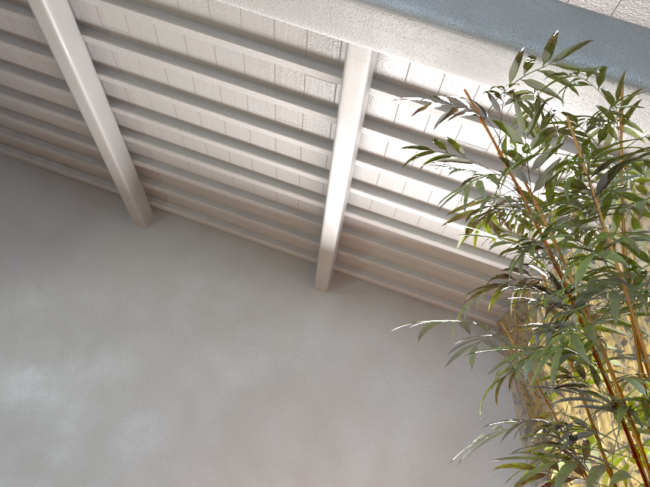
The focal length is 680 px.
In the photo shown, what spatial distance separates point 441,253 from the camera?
5.84 meters

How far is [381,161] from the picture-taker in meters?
4.80

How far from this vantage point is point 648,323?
12191mm

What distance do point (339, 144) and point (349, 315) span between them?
2.89 meters

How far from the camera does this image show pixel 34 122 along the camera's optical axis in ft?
20.4

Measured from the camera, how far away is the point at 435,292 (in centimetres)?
664

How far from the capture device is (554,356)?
180 centimetres

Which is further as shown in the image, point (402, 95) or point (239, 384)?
point (239, 384)

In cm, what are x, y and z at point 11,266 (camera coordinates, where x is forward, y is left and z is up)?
(686, 317, -24)

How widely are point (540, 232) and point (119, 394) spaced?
202 inches

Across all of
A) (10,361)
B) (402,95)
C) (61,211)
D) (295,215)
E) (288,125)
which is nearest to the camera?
(402,95)

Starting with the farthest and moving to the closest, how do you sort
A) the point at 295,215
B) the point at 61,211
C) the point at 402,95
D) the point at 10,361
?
1. the point at 61,211
2. the point at 10,361
3. the point at 295,215
4. the point at 402,95

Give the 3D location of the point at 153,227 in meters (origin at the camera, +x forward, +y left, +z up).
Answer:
(7.11, 1.80, 0.17)

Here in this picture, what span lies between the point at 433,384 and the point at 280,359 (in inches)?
59.3

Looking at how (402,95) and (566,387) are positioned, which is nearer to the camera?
(566,387)

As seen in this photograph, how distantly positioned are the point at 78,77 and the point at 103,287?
2699mm

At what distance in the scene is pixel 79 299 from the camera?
22.2ft

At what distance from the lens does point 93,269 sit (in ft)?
22.6

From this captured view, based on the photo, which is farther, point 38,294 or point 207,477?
point 38,294

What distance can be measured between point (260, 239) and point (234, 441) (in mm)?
1960

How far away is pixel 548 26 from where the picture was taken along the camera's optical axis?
268cm

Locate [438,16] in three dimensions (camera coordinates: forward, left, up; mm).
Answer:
(2671, -448, 895)

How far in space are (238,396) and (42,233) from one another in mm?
2660
